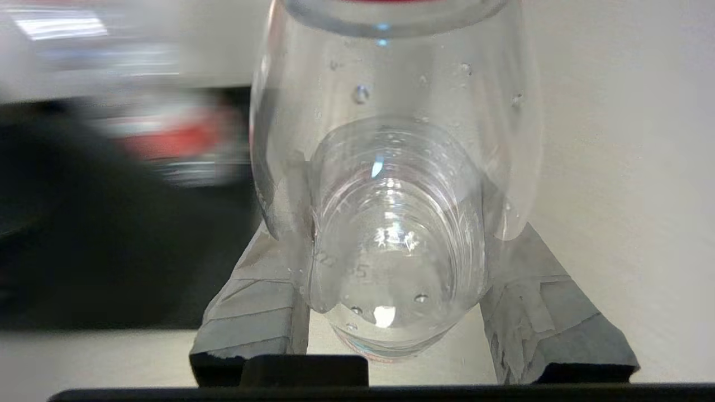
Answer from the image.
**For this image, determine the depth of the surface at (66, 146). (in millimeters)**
about 335mm

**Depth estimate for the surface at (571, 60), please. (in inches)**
about 14.2in

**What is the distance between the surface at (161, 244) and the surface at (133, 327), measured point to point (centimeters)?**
about 6.6cm

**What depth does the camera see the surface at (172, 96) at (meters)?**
about 0.355m

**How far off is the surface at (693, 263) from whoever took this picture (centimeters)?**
about 27.8cm

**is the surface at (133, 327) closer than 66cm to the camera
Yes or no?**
yes

